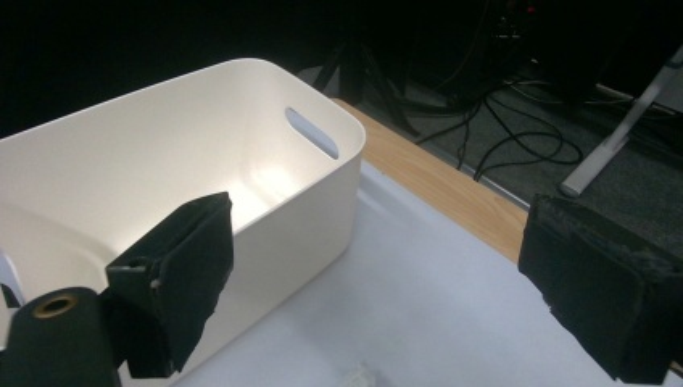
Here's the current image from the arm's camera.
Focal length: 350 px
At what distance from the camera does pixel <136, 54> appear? 1112 mm
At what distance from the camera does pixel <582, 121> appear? 1595 mm
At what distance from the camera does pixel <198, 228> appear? 74 mm
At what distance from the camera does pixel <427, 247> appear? 378 mm
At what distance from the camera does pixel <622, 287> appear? 62 mm
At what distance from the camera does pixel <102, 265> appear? 345 mm
